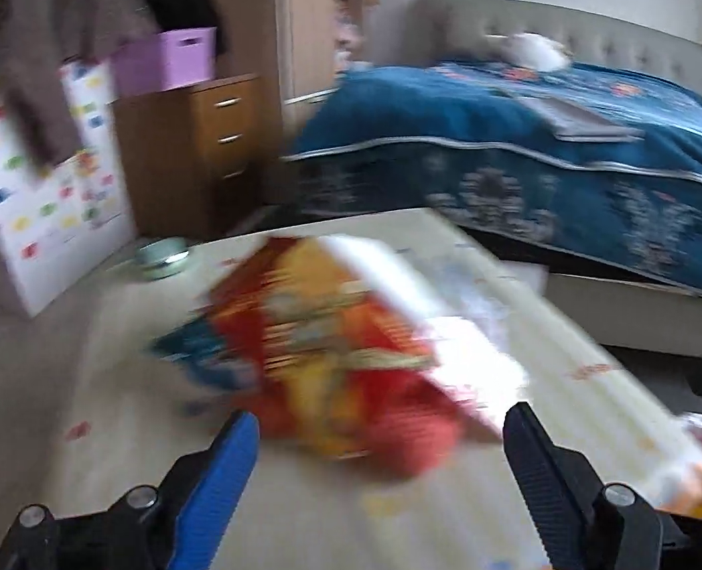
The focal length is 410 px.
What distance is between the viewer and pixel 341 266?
0.811 ft

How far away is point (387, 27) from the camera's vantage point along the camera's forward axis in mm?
2232

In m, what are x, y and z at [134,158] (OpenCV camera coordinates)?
(-0.838, -0.496, 1.386)

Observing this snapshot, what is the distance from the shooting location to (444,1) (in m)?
1.993

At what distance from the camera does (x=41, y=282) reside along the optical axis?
3.748ft

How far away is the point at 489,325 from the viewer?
333 millimetres

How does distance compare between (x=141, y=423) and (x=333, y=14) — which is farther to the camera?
(x=333, y=14)

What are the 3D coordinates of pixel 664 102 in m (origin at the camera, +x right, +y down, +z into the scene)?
(1.517, -0.945, 1.460)

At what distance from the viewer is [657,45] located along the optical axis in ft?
5.423

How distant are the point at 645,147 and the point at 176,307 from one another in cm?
67.8

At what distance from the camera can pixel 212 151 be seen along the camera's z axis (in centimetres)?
135.3

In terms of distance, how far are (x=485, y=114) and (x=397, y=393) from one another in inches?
19.30

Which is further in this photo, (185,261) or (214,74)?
(214,74)

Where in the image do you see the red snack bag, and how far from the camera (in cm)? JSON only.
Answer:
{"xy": [341, 368], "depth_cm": 21.2}

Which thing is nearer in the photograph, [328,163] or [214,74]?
[328,163]

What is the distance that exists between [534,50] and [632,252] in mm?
1617

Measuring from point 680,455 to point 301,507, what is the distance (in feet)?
0.829

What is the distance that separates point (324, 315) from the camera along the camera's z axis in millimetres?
230
